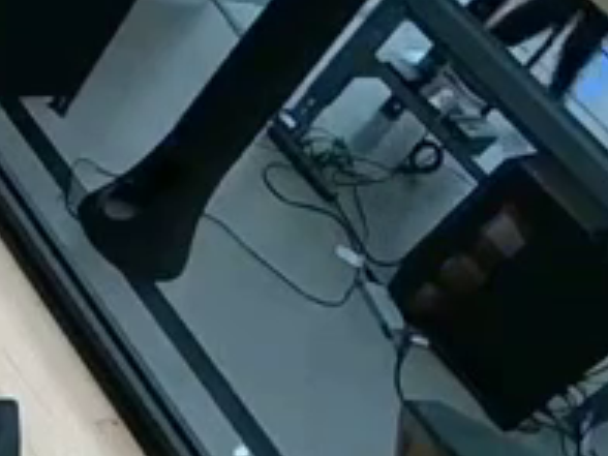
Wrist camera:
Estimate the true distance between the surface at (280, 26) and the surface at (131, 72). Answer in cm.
around 96.1 centimetres
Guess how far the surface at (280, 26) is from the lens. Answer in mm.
around 1681 millimetres
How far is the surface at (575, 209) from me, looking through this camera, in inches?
around 93.5 inches
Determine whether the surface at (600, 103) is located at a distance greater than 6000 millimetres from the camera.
nope
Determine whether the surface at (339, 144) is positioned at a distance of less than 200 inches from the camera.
yep
